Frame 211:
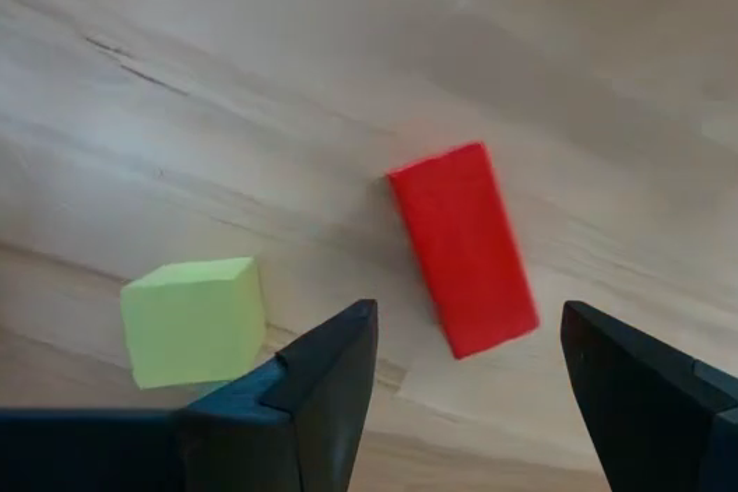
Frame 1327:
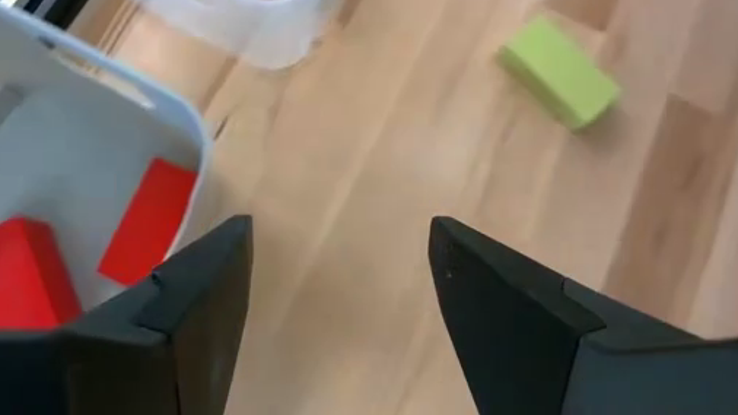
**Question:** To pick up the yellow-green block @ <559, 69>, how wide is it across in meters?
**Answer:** Measured across, the yellow-green block @ <559, 69> comes to 0.035 m.

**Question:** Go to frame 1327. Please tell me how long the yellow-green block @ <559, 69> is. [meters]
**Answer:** The actual length of the yellow-green block @ <559, 69> is close to 0.061 m.

